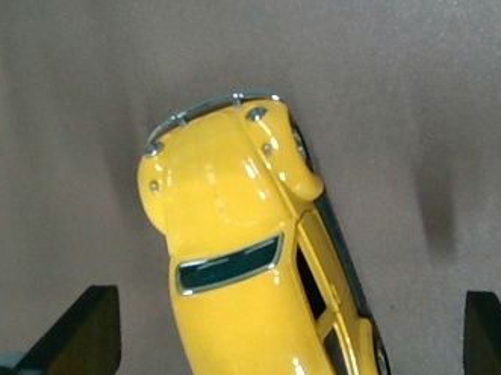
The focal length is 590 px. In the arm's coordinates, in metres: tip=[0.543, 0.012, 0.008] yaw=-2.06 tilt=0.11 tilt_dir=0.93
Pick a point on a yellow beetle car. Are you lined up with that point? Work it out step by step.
Yellow beetle car: at (280, 336)
Spot straight below the gripper: (293, 323)
Offset right in the picture ≈ 0.001 m
Offset up in the picture ≈ 0.007 m (measured parallel to the ground, though from here the point appears below the landing spot)
Picture right, in the arm's axes = (cos(yaw), sin(yaw)) = (cos(-2.06), sin(-2.06)) = (-0.470, -0.883)
Picture up, in the arm's axes = (-sin(yaw), cos(yaw)) = (0.883, -0.470)
Move = offset right × picture right + offset up × picture up = 0.001 × (-0.470, -0.883) + 0.007 × (0.883, -0.470) = (0.006, -0.004) m
New position = tip + move = (0.543, 0.012) + (0.006, -0.004) = (0.549, 0.008) m
Distance to move = √(0.006² + (-0.004)²) = 0.007 m
Lined up (within 0.02 m)? 0.007 < 0.02, so yes
